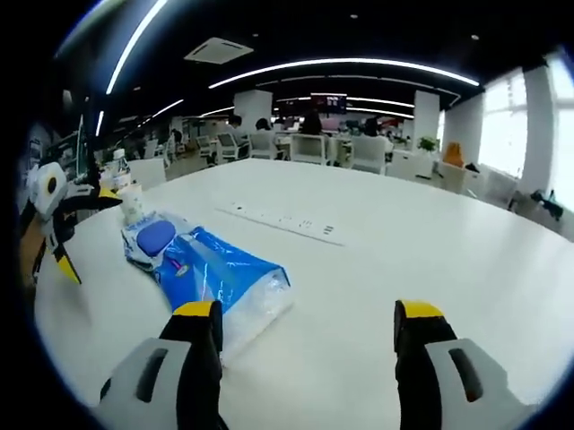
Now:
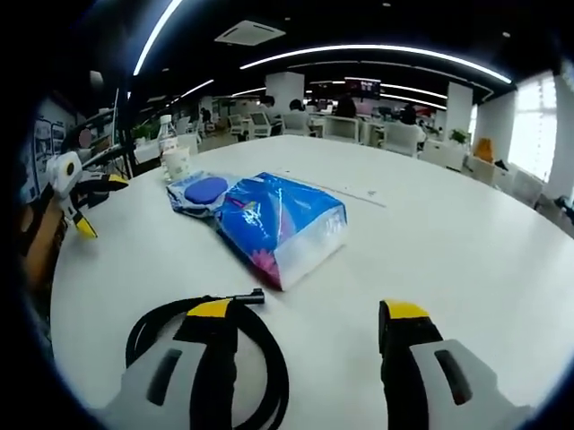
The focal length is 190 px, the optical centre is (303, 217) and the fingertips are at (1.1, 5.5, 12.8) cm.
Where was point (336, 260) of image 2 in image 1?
[283, 322]
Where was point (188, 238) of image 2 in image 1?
[137, 296]
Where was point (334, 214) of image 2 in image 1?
[270, 281]
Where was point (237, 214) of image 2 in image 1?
[172, 280]
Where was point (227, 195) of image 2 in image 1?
[165, 254]
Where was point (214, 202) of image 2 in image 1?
[157, 258]
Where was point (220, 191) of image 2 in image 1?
[166, 241]
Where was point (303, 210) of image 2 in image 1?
[237, 278]
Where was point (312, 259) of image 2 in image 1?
[251, 330]
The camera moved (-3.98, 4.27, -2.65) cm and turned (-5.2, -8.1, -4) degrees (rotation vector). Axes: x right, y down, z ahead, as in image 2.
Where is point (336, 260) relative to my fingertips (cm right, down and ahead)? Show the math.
Same point in image 1: (283, 322)
Lens distortion: too large to triangulate
Depth ≈ 20.0 cm
Right of the camera = (x - centre x) · depth / focal length = (336 - 303) · 20.0 / 190 = 3.5 cm
Down from the camera = (y - centre y) · depth / focal length = (260 - 217) · 20.0 / 190 = 4.5 cm
From the fingertips = (right, down, depth) - fingertips = (3.5, 4.5, 20.0) - (1.1, 5.5, 12.8) = (2.4, -1.0, 7.2) cm
Between the fingers? no
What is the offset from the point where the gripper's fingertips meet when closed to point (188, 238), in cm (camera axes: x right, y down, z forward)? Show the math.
Same point in image 1: (137, 296)
Lens distortion: too large to triangulate
Depth ≈ 22.0 cm
Right of the camera ≈ -15.4 cm
Down from the camera ≈ 2.8 cm
From the fingertips = (right, down, depth) - fingertips = (-15.4, 2.8, 22.0) - (1.1, 5.5, 12.8) = (-16.5, -2.7, 9.2) cm
Between the fingers? no
